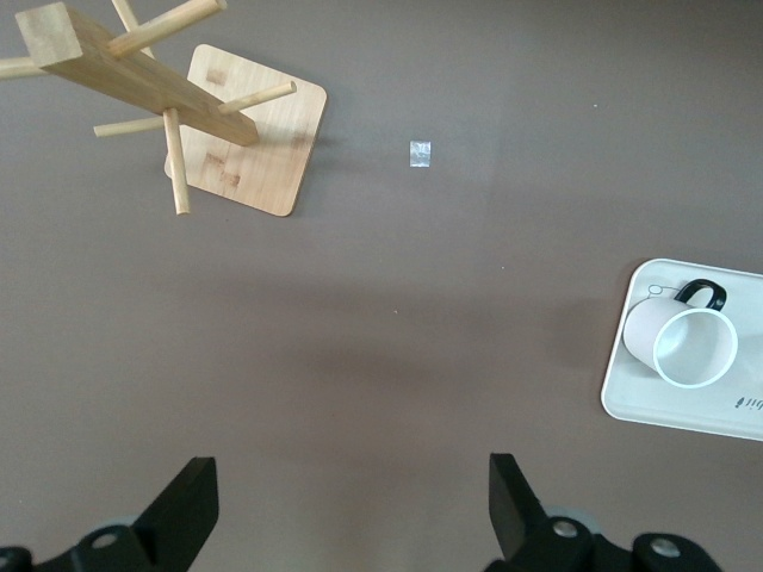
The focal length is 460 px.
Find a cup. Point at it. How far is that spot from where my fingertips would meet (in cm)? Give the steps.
Where the fingertips would meet: pixel (356, 465), depth ≈ 16.4 cm
Cup: pixel (687, 342), depth ≈ 60.2 cm
Forward = object depth − fingertip depth = 60.2 − 16.4 = 43.8 cm
Right of the fingertips ≈ 40.7 cm
Down from the fingertips ≈ 0.6 cm
Total distance = √(forward² + right² + down²) = √(43.8² + 40.7² + 0.6²) = 59.8 cm
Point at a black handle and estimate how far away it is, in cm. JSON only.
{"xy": [717, 303], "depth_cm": 53.3}
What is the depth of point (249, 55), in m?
0.540
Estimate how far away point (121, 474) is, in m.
0.640
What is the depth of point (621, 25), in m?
0.535
